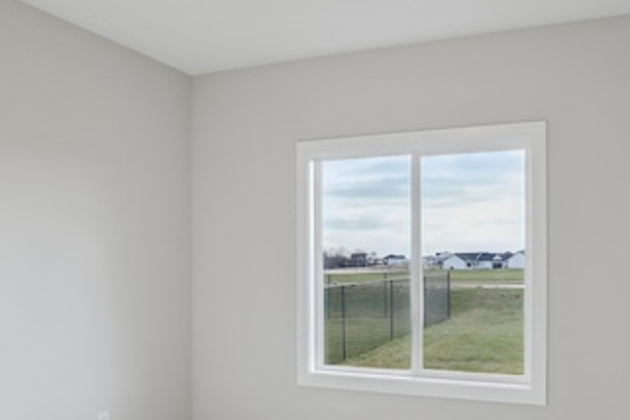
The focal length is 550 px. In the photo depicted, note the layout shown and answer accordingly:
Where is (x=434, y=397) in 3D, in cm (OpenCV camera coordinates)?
(74, 116, 325)

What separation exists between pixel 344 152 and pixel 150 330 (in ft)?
5.78

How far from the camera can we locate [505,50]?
3.24 meters

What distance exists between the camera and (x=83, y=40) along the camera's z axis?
144 inches

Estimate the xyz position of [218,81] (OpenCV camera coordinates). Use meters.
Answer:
(-0.64, -0.87, 4.27)

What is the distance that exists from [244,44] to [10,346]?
2.15 meters

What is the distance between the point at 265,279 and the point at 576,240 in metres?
2.07

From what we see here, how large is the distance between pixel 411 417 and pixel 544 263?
1.27 m

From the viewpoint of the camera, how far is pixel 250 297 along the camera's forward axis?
3.97 metres

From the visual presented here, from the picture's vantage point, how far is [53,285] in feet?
11.0

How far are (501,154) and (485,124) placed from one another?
8.1 inches

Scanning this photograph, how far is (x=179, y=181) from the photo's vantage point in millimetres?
4205

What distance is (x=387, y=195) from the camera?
3.70 m

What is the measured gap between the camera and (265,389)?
3.84 meters

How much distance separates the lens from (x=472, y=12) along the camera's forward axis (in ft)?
10.0

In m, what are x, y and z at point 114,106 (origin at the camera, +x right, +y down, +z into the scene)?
(-1.18, -0.60, 3.80)

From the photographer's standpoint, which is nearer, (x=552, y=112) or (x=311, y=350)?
(x=552, y=112)

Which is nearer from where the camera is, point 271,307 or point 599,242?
point 599,242

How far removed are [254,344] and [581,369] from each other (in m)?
2.20

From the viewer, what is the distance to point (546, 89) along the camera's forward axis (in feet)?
10.2

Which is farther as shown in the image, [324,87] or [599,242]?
[324,87]
